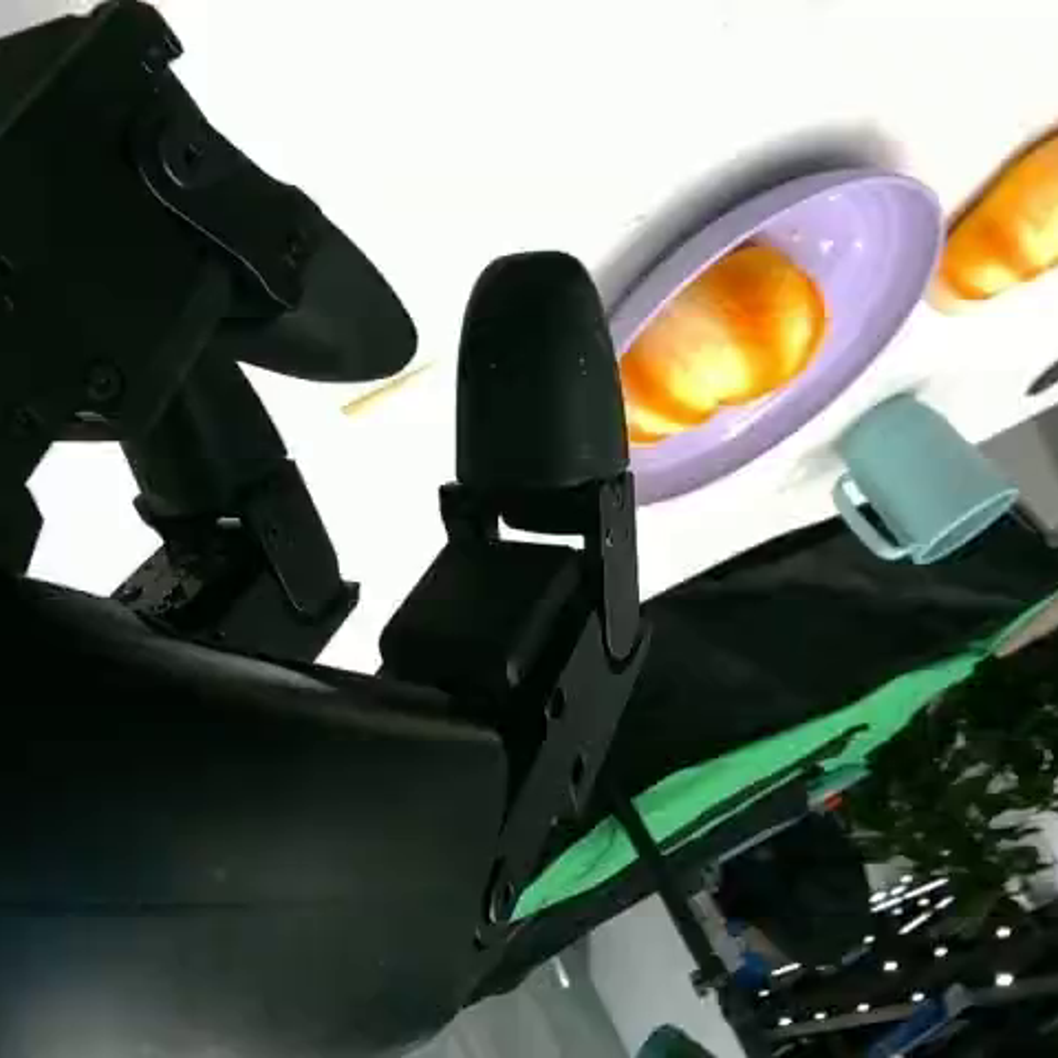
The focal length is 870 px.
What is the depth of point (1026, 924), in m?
4.58
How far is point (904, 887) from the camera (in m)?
4.28
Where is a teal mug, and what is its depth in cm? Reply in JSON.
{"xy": [915, 486], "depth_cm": 54.9}
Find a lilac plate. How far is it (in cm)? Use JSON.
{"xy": [856, 267], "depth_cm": 39.8}
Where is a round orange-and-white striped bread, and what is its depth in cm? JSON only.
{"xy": [721, 336], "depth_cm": 33.1}
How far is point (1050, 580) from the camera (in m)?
1.13
